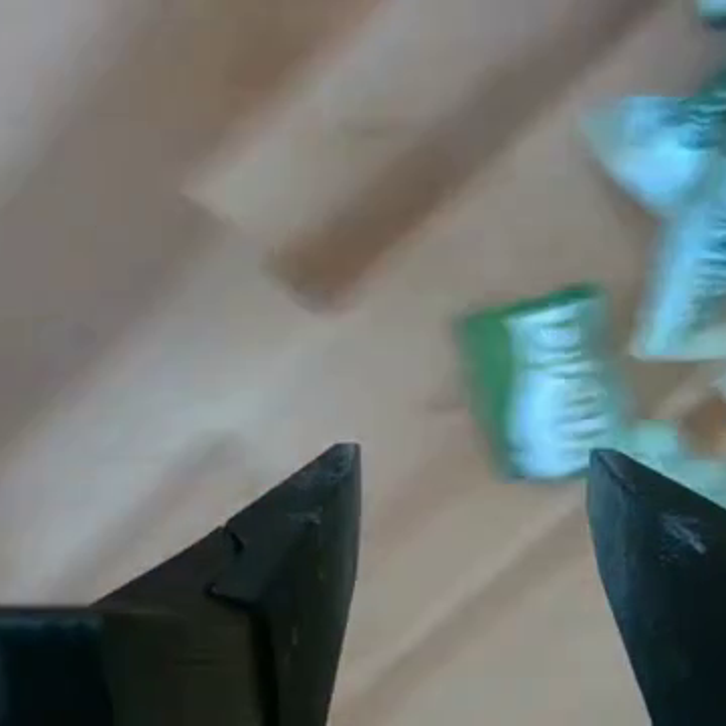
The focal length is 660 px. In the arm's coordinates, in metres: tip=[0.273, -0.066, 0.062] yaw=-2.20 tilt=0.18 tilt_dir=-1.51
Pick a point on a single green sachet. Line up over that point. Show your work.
Single green sachet: at (545, 384)
Going straight down, the gripper lands at: (429, 382)
Error right in the picture ≈ 0.030 m
Error up in the picture ≈ 0.000 m
Picture right, in the arm's axes = (cos(yaw), sin(yaw)) = (cos(-2.20), sin(-2.20)) = (-0.589, -0.808)
Picture up, in the arm's axes = (-sin(yaw), cos(yaw)) = (0.808, -0.589)
Move = error right × picture right + error up × picture up = 0.030 × (-0.589, -0.808) + 0.000 × (0.808, -0.589) = (-0.018, -0.024) m
Goal = tip + move = (0.273, -0.066) + (-0.018, -0.024) = (0.255, -0.090) m
Distance to move = √((-0.018)² + (-0.024)²) = 0.030 m
Lined up already (within 0.02 m)? 0.030 ≥ 0.02, so no
